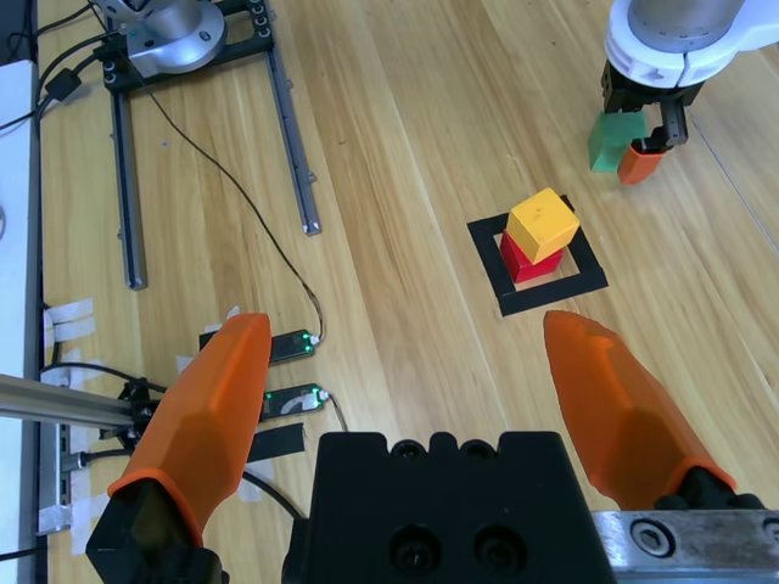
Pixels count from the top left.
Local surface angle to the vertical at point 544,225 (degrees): 89
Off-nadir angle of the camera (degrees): 21
